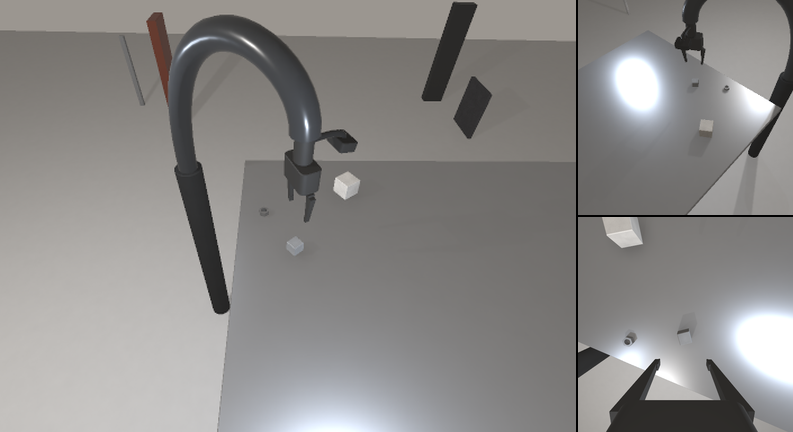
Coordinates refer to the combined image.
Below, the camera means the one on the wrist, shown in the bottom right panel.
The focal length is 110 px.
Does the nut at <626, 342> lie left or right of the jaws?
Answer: Left, no doubt.
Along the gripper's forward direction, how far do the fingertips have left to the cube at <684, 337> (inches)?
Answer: About 4.6 in, forward only.
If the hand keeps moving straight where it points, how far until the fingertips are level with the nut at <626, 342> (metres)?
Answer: 0.148 m along the approach axis.
